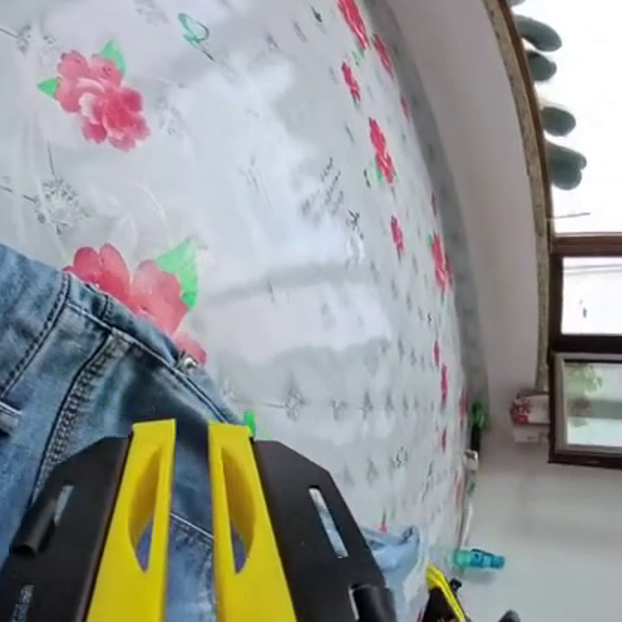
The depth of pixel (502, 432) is 87.9 in.
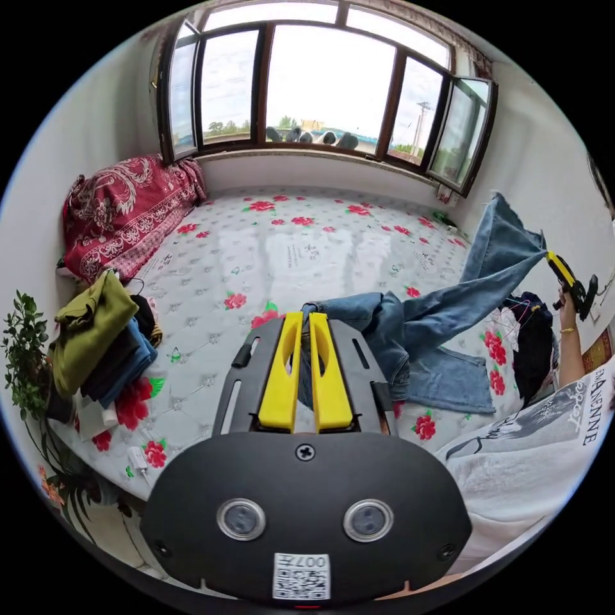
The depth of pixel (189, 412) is 14.7 in.
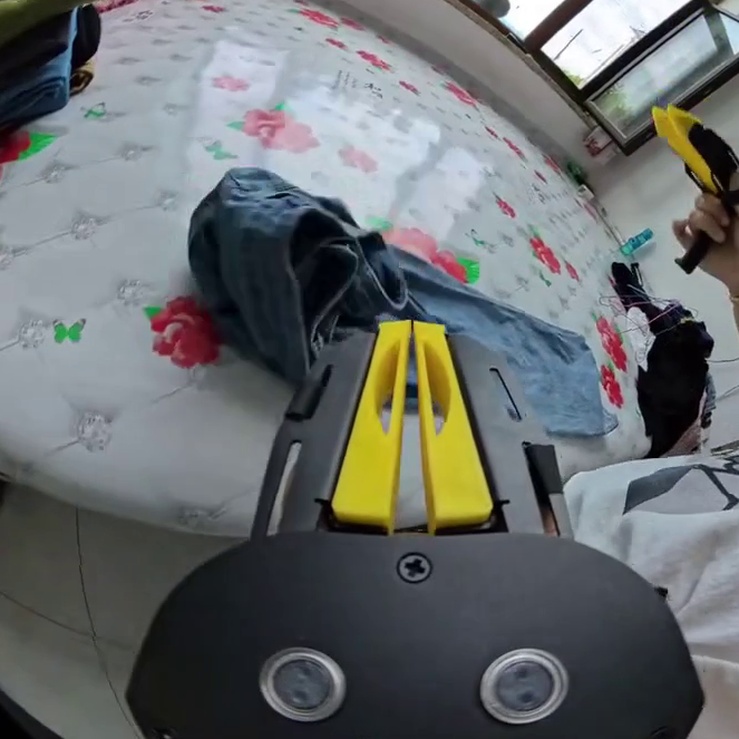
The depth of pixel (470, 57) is 43.1 in.
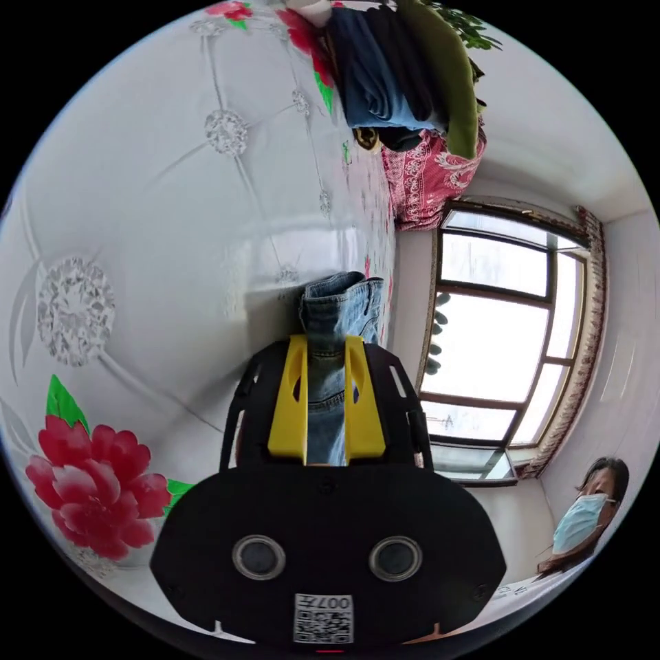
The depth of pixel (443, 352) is 74.9 in.
